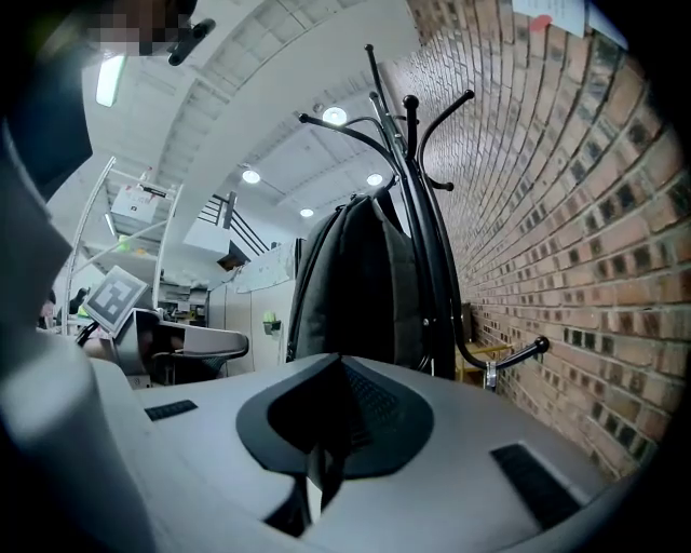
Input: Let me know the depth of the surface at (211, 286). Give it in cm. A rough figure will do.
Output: approximately 278 cm
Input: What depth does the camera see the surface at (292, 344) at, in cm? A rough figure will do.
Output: approximately 18 cm
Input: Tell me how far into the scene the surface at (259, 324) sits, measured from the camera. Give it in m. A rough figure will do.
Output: approximately 1.64 m
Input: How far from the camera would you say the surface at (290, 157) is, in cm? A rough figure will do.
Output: approximately 391 cm
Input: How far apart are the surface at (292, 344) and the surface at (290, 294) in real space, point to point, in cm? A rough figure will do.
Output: approximately 130 cm
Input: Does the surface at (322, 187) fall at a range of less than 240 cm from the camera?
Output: no
